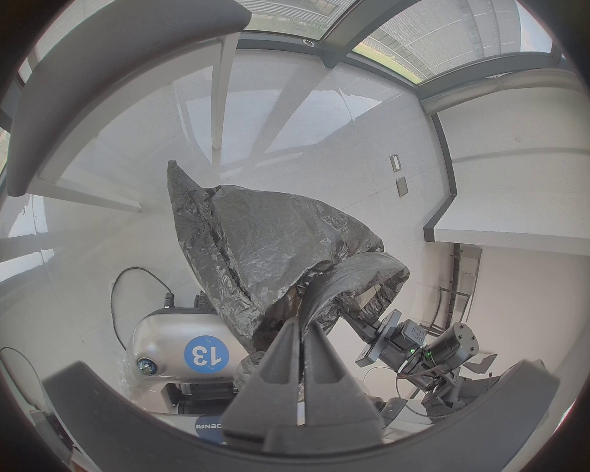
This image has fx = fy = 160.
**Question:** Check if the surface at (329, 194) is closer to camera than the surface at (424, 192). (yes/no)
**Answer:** Yes.

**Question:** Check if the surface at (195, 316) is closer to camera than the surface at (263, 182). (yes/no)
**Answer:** Yes.

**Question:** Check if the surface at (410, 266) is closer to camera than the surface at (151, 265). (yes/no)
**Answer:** No.

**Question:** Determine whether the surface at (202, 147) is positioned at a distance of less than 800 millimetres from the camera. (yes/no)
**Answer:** Yes.

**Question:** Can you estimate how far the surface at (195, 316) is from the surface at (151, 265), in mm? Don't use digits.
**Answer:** Two hundred eighty-four millimetres.

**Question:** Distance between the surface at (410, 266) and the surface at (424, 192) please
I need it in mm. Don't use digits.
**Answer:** Six hundred sixty millimetres.

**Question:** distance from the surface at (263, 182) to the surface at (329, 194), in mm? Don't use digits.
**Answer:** Two hundred ninety-six millimetres.

